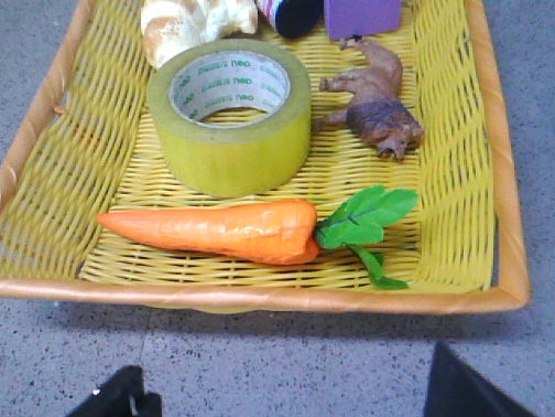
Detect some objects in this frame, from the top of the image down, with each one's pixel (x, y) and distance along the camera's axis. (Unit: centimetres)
- brown animal figurine: [374, 113], 37.6 cm
- yellow tape roll: [260, 156], 34.5 cm
- orange toy carrot: [279, 232], 30.7 cm

